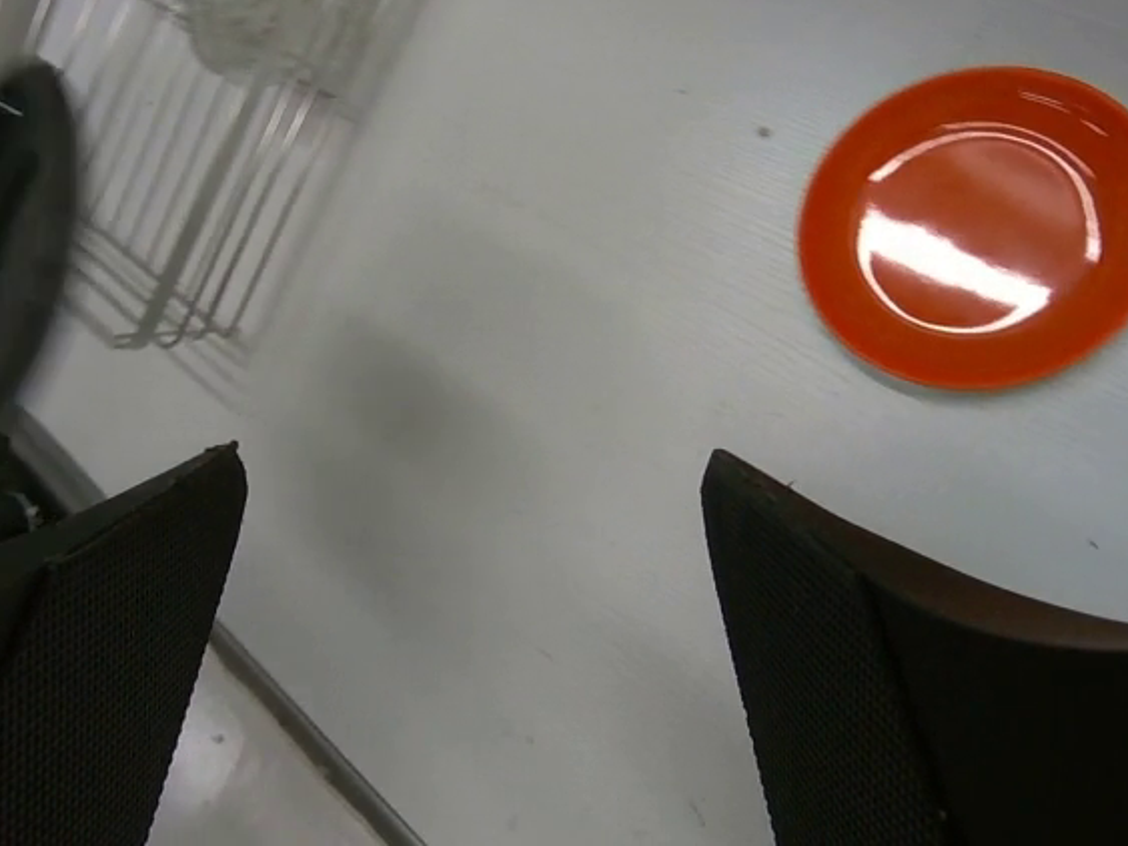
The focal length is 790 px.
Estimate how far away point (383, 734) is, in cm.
52.1
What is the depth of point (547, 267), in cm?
48.8
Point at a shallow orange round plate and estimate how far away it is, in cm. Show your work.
Pixel: (974, 219)
Opposite edges: (972, 71), (972, 387)
Span in pixels = 387 - 71 = 316 px
Real span ≈ 15.0 cm
Depth = focal length × real span / span in pixels = 790 × 15.0 / 316 = 37.5 cm
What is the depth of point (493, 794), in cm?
47.9
